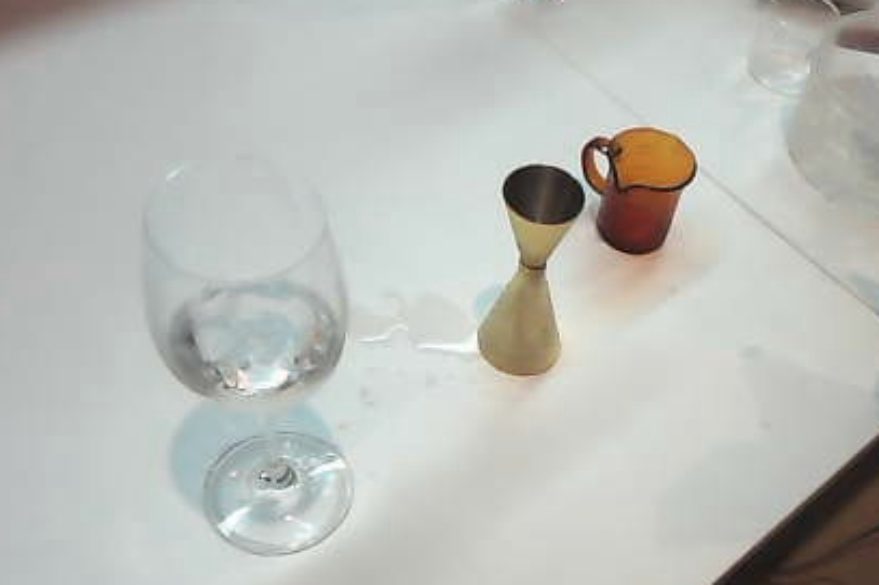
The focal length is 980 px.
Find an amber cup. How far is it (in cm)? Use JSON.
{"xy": [653, 165], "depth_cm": 64.1}
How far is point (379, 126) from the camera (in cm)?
69.2
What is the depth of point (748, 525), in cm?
56.4
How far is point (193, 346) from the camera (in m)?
0.370
